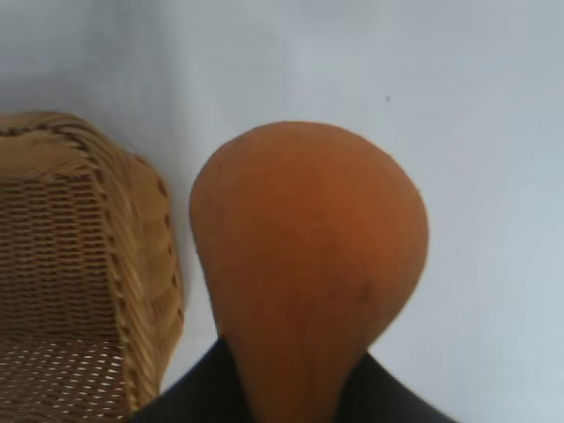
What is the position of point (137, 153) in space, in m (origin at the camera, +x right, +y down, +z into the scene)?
(-0.104, -0.034, 0.318)

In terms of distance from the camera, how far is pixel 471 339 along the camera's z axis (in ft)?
0.915

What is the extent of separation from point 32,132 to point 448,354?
270 mm

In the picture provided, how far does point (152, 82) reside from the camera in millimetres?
308

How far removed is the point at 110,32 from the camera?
1.017 feet

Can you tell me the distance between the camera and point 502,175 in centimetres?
26.2

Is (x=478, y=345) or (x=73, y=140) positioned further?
(x=478, y=345)

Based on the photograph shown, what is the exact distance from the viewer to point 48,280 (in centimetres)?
35.0

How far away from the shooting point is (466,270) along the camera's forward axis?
274mm

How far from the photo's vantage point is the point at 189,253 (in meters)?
0.319

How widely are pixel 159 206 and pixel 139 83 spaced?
0.298 feet

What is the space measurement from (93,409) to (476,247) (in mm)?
253

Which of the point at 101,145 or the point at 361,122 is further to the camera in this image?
the point at 361,122

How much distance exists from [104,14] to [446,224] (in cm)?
26.3

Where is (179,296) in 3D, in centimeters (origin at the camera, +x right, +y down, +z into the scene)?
(-7.2, 6.5, 31.0)

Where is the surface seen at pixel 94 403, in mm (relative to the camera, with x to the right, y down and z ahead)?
(-120, 127, 288)

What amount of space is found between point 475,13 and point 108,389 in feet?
1.048

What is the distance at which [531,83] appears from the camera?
9.90 inches

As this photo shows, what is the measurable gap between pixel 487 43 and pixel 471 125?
0.149 feet

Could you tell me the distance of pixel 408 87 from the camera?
0.267 metres
